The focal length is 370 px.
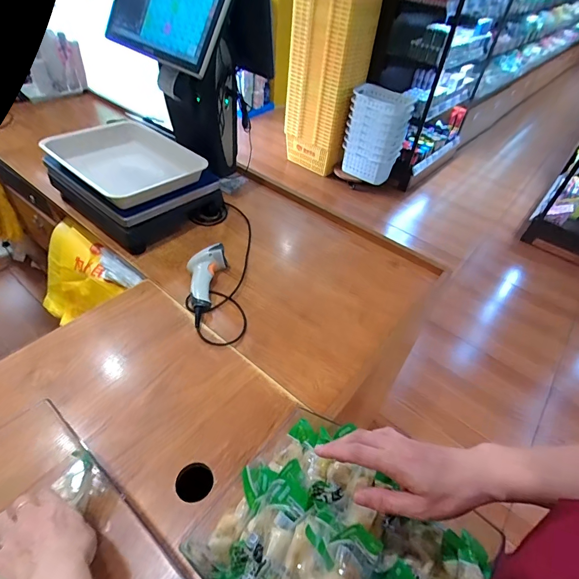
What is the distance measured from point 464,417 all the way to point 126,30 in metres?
1.732

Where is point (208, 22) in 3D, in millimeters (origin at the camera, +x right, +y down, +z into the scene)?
(-161, -528, 722)

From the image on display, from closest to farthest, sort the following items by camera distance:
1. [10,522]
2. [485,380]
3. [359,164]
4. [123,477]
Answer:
[10,522] → [123,477] → [485,380] → [359,164]

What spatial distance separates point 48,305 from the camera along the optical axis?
114.2 centimetres

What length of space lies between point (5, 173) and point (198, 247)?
0.809 metres

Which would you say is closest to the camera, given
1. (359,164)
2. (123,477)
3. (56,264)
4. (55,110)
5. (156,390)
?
(123,477)

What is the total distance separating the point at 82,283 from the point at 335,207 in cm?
199.4

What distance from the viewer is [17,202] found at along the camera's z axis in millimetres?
1306

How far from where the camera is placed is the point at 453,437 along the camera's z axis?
148.9 cm

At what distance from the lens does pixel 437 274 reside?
0.864m

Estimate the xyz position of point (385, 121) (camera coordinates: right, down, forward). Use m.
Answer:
(0.618, -1.079, 2.347)

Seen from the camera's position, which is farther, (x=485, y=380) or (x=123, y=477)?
(x=485, y=380)

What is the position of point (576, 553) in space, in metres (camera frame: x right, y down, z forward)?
(0.162, 0.149, 0.207)

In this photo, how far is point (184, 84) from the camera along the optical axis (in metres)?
0.855

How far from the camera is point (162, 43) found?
80.0cm

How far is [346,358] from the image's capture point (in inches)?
26.83

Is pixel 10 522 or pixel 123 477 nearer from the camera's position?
pixel 10 522

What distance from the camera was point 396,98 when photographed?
2435mm

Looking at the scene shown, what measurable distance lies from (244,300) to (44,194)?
70.3cm

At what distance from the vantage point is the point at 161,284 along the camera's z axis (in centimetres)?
78.8

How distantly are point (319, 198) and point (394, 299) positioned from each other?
187.6 centimetres

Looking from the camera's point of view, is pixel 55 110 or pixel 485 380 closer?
pixel 55 110

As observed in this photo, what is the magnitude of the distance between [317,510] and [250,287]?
0.481 meters
